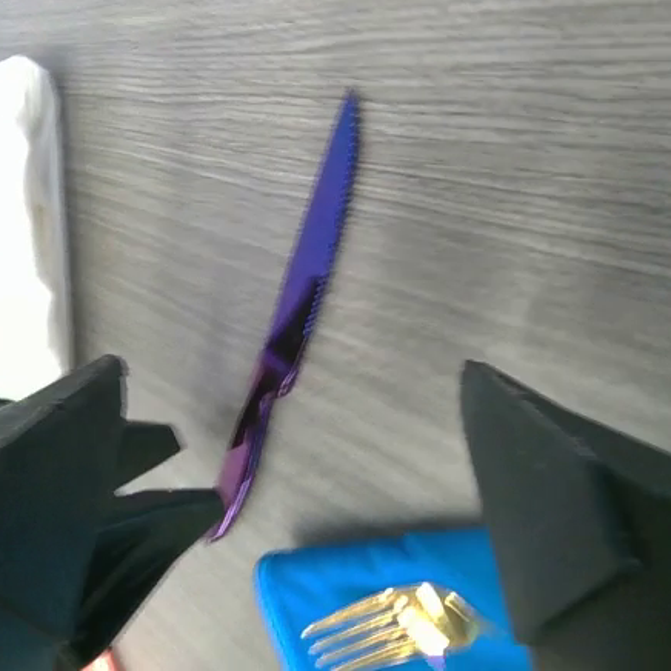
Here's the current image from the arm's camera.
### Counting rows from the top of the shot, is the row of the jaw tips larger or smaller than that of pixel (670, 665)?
smaller

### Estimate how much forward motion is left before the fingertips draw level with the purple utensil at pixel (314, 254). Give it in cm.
7 cm

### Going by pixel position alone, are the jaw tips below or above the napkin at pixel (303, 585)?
above

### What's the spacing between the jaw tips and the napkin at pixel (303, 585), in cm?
11 cm

